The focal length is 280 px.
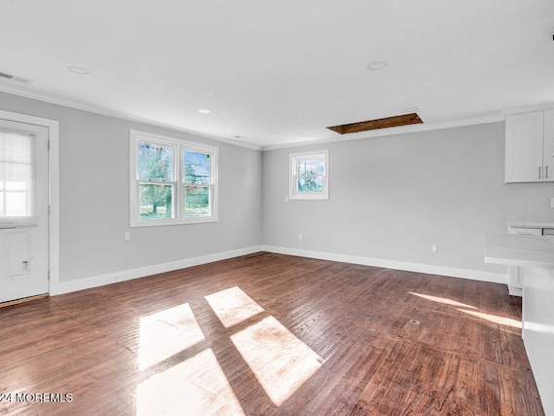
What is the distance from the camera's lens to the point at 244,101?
12.2 feet

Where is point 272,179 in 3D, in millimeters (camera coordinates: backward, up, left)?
(-6690, 669, 104)

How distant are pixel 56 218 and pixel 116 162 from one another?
109cm

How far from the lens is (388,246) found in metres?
5.05

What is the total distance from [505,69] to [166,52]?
3242 mm

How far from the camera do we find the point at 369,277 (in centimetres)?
447

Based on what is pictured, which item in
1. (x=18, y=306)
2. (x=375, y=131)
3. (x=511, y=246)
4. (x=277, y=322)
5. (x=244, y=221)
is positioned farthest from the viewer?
(x=244, y=221)

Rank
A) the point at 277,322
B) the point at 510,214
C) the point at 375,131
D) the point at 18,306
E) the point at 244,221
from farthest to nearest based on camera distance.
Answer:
the point at 244,221, the point at 375,131, the point at 510,214, the point at 18,306, the point at 277,322

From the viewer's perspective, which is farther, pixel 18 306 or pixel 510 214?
pixel 510 214

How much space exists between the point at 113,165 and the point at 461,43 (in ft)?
14.7

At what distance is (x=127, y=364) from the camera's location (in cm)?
214

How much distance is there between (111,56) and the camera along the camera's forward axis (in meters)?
2.61

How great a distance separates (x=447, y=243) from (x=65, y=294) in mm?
5578

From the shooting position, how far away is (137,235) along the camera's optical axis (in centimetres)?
458

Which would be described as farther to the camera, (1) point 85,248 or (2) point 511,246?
(1) point 85,248

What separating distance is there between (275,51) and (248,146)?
13.2 feet

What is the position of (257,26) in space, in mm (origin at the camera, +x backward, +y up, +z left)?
(-2137, 1366, 143)

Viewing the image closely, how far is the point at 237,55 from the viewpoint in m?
2.55

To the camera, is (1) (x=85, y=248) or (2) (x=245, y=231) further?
(2) (x=245, y=231)

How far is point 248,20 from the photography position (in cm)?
207

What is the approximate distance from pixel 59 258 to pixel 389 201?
16.7ft

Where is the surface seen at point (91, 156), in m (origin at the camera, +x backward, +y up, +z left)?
(-4.07, 0.72, 2.60)

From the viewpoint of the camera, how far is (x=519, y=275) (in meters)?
3.52
